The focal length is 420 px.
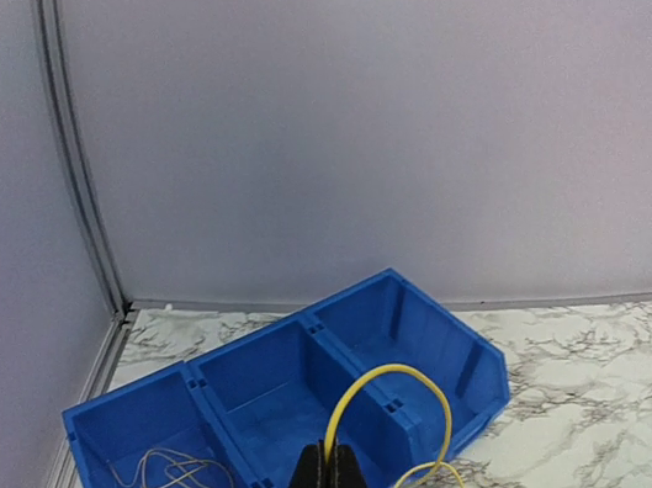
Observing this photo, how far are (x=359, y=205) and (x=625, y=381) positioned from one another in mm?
516

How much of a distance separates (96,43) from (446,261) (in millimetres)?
608

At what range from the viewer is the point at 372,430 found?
422 mm

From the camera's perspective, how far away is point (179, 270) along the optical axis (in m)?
0.652

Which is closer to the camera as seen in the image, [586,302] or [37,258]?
[37,258]

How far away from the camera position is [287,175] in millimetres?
561

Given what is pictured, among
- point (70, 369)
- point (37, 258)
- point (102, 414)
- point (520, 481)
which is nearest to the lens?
point (102, 414)

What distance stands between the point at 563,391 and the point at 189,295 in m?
0.621

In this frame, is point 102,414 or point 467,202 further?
point 467,202

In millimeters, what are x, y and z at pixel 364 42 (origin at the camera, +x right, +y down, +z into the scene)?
(46, -243, 461)

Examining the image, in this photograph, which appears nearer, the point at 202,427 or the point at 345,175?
the point at 202,427

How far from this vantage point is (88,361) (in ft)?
1.888

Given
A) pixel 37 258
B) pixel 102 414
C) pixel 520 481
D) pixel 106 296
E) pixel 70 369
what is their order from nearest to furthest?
pixel 102 414
pixel 520 481
pixel 37 258
pixel 70 369
pixel 106 296

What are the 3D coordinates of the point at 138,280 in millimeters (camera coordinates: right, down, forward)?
(-321, 62, 663)

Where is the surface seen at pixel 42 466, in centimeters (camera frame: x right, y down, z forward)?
(-37.3, 29.2, 40.5)

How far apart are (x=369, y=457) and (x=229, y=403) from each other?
0.185 m

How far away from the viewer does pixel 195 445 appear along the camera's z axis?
17.65 inches

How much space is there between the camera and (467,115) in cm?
51.4

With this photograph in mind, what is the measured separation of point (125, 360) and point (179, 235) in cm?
20.9

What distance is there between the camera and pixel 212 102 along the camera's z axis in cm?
50.0

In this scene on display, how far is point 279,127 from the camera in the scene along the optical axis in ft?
1.712

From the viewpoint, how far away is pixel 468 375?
492 mm

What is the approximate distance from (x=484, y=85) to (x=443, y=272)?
307mm
